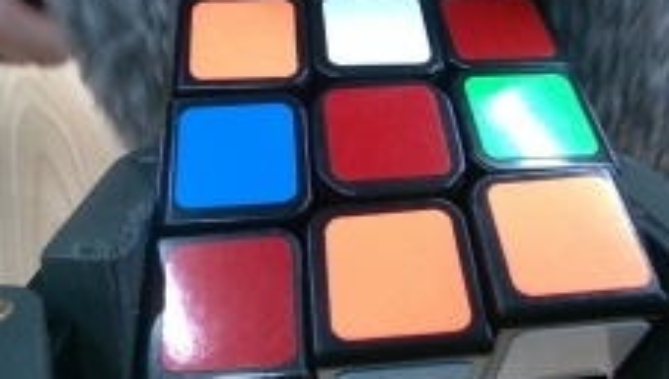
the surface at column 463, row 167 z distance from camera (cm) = 8
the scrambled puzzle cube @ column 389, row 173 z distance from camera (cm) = 8
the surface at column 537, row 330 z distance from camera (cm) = 7
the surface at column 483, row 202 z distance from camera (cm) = 8
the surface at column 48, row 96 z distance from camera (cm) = 33
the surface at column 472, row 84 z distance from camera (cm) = 9
